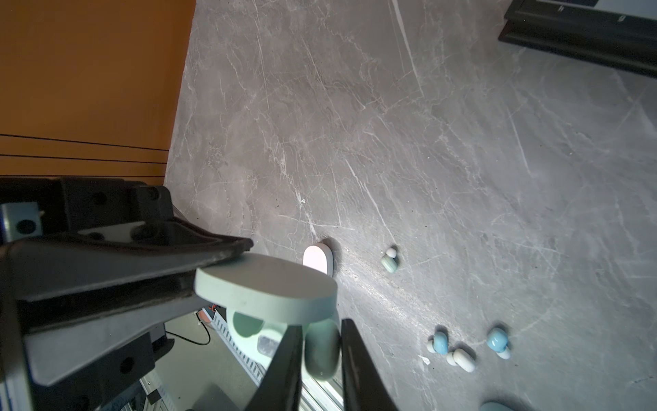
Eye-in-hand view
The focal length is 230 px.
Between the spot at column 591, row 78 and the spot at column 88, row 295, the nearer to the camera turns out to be the spot at column 88, row 295.
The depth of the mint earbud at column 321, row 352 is 86 millimeters.
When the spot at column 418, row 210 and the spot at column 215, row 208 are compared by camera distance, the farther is the spot at column 215, row 208.
